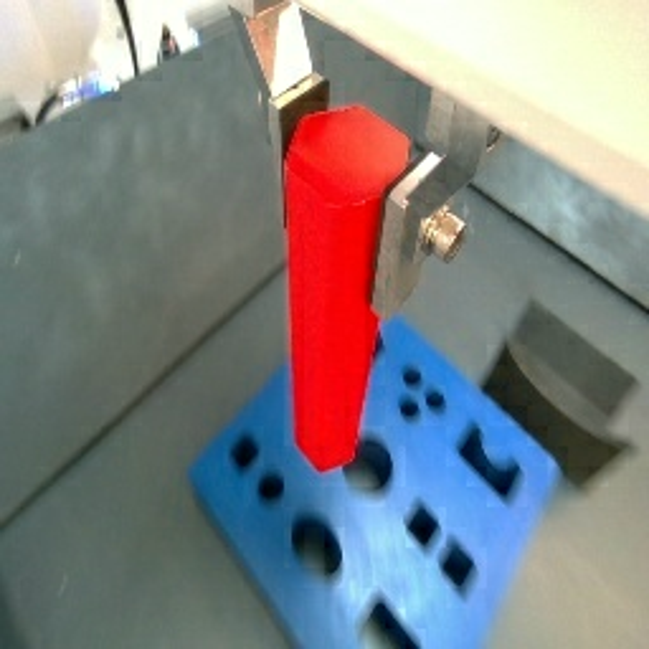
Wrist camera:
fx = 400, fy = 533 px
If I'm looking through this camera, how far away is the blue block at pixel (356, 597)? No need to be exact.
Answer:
About 287 millimetres
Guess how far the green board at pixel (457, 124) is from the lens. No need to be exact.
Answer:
Not in this picture
